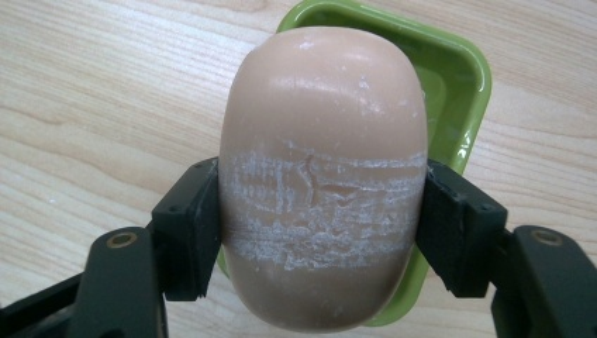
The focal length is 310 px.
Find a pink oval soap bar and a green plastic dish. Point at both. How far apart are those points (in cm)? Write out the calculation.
Pink oval soap bar: pixel (324, 148), depth ≈ 6.5 cm
Green plastic dish: pixel (448, 61), depth ≈ 13.3 cm
Difference across the image ≈ 7.4 cm
Depth difference = 13.3 - 6.5 = 6.8 cm
Distance = √(difference across the image² + depth difference²) = √(7.4² + 6.8²) = 10.0 cm
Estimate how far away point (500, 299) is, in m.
0.068
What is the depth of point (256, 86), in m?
0.069
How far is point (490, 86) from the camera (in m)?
0.128
